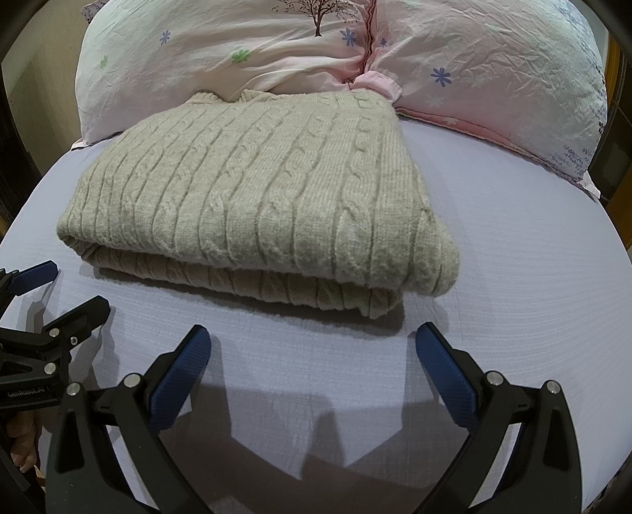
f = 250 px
> Along the viewing direction, how far away is the surface at (411, 392)? Round it. Reply in plain English.
Close to 0.10 meters.
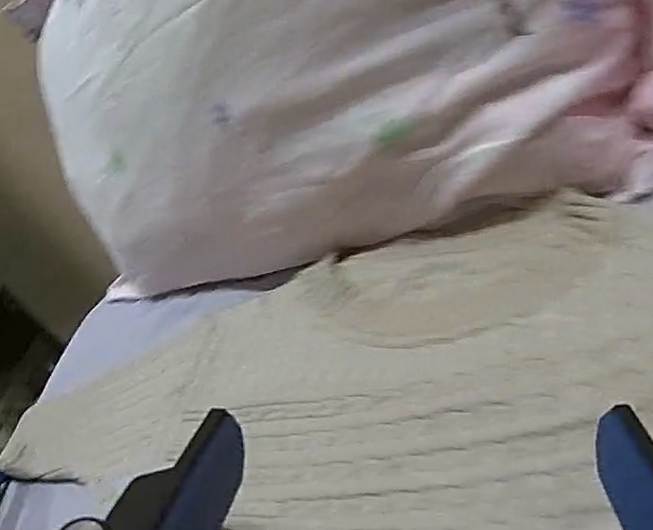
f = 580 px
> Along the viewing direction, how far away is the surface at (319, 280)? Round it. Reply in plain English.
Close to 0.38 meters.
